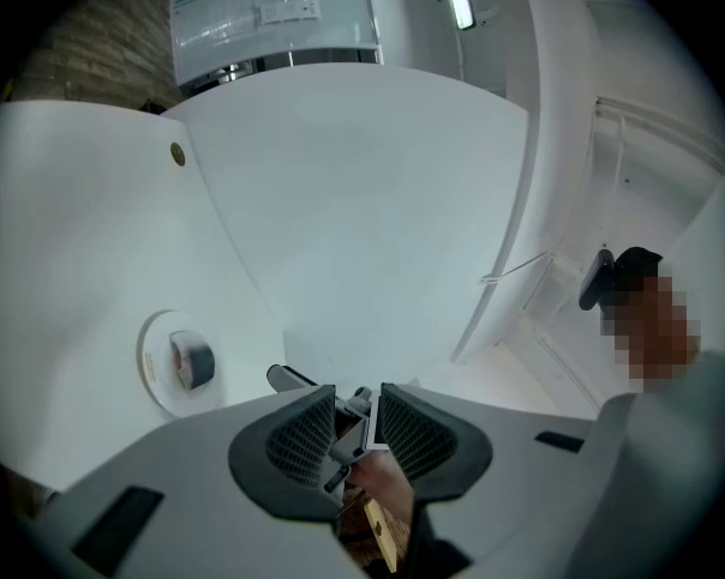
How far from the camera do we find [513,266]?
1.193 metres

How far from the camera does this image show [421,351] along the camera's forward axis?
5.123 feet

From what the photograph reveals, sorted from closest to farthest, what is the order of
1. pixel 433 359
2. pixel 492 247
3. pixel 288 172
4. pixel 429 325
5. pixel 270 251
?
pixel 288 172 → pixel 270 251 → pixel 492 247 → pixel 429 325 → pixel 433 359

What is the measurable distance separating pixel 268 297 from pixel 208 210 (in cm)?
39.7

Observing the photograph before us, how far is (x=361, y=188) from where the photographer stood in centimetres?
58.1

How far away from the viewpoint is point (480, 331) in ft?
5.580

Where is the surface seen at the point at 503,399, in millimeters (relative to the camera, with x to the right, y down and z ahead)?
(1870, 1454, 1809)

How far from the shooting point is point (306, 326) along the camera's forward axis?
2.837ft

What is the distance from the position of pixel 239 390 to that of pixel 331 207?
590 mm

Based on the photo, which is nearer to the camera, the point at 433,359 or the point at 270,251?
the point at 270,251

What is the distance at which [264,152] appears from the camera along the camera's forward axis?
0.412 m

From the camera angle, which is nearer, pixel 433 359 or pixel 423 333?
pixel 423 333

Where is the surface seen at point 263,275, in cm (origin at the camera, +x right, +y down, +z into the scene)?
(-37.3, -5.6, 63.2)

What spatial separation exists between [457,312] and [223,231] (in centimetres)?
155.2

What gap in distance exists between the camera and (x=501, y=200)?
829mm

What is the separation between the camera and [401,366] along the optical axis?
5.193ft

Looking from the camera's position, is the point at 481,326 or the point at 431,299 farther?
the point at 481,326

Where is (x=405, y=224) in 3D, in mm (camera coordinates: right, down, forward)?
(178, -272, 725)

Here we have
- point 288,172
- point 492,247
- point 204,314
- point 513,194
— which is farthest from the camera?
point 492,247

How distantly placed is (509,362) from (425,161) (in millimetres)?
2883

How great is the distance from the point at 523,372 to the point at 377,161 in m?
3.160

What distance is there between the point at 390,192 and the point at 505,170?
0.721 metres

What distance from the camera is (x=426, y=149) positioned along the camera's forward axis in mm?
558
